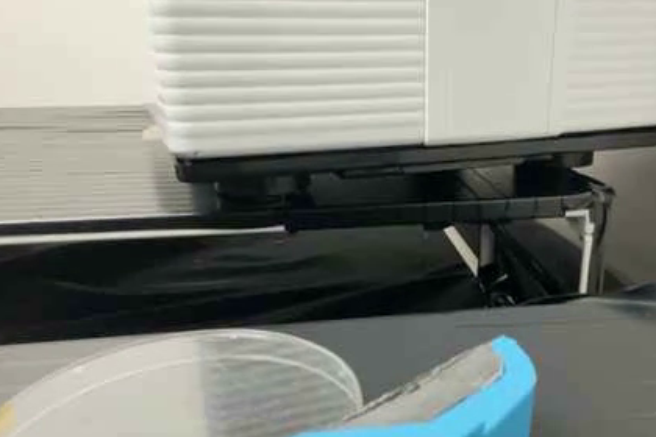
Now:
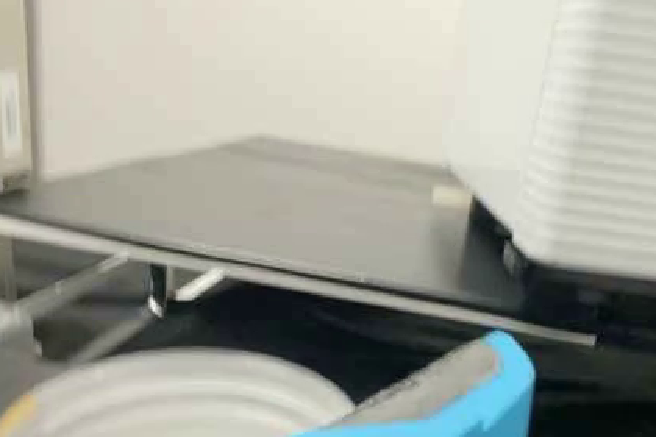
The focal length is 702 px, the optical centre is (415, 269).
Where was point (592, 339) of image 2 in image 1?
[282, 226]
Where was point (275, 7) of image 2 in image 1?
out of view
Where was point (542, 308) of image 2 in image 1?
[229, 208]
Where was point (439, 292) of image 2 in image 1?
[119, 215]
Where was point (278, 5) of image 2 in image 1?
out of view
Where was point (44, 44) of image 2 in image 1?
out of view
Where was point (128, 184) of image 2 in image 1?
out of view
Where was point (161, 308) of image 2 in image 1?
out of view
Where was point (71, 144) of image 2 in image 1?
out of view
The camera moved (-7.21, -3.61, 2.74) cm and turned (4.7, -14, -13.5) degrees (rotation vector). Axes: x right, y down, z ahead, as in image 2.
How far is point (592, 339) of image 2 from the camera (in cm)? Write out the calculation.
Same point in image 1: (282, 226)
Lens distortion: small
Corrected for the turn = (282, 226) rotated by (-4.7, 14, 13.5) degrees = (460, 274)
Disparity in x = 460 - 592 = -132 px
Pixels from centre = 460 - 415 = 45 px
Depth = (focal length · move right - pixels from centre · move ahead) / disparity = (702 · (-7.21) - 45 · 2.74) / (-132) = (-5061.42 - 123.3) / (-132) = -5184.72 / (-132) = 39.3 cm
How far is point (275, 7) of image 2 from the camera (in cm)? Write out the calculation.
Same point in image 1: out of view, so can't triangulate
Depth by eye ≈ 100.8 cm
